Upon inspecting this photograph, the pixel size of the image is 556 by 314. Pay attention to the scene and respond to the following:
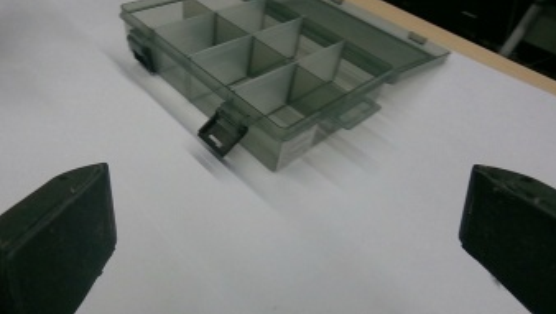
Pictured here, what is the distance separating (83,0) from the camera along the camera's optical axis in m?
0.373

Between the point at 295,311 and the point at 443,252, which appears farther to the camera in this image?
the point at 443,252

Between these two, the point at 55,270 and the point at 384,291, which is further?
the point at 384,291

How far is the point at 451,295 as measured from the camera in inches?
8.09

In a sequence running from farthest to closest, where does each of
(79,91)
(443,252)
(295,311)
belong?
(79,91), (443,252), (295,311)

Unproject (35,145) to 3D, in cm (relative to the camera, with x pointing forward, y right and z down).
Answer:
(22.7, -16.2, -0.8)

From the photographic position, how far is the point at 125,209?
20.6cm

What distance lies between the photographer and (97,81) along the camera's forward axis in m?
0.284

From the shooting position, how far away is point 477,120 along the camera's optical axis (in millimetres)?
328

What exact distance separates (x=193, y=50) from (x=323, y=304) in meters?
0.237

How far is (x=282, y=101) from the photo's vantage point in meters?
0.286

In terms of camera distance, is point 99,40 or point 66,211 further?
point 99,40

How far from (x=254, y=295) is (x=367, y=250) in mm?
74

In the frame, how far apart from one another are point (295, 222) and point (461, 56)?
0.311m

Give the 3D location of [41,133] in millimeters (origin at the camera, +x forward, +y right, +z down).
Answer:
(236, -163, -16)

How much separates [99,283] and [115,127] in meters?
0.118

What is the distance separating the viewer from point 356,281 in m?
0.201

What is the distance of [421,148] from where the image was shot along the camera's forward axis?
0.950ft

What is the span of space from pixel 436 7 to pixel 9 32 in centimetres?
175.5

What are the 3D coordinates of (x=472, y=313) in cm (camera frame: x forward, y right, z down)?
(20.0, 10.6, 8.5)

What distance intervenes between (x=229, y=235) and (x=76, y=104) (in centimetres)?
16.1

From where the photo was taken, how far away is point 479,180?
0.086m

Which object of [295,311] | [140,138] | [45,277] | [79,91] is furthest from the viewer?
[79,91]
